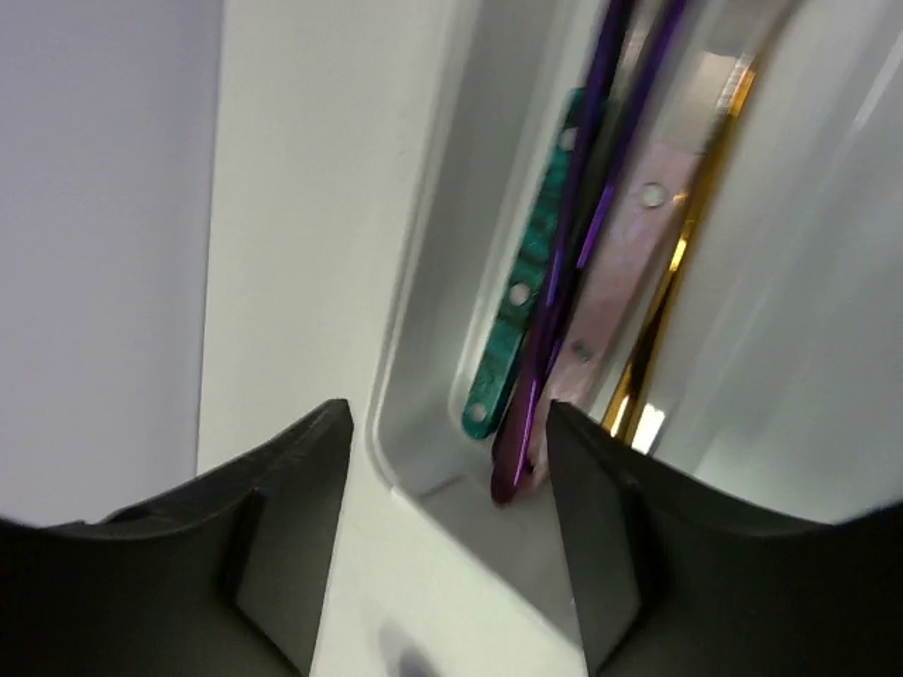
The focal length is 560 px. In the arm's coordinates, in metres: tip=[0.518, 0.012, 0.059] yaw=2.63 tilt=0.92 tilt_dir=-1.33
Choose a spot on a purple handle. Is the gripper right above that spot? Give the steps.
Purple handle: pixel (543, 367)
Where the gripper would land: (519, 384)
Offset right in the image ≈ 0.008 m
Offset up in the image ≈ 0.007 m
Image right, in the arm's axes = (cos(yaw), sin(yaw)) = (cos(2.63), sin(2.63)) = (-0.872, 0.490)
Image up, in the arm's axes = (-sin(yaw), cos(yaw)) = (-0.490, -0.872)
Move = offset right × image right + offset up × image up = 0.008 × (-0.872, 0.490) + 0.007 × (-0.490, -0.872) = (-0.010, -0.002) m
Goal = tip + move = (0.518, 0.012) + (-0.010, -0.002) = (0.508, 0.010) m
Length of the move = √((-0.010)² + (-0.002)²) = 0.010 m
Lined up (within 0.02 m)? 0.010 < 0.02, so yes
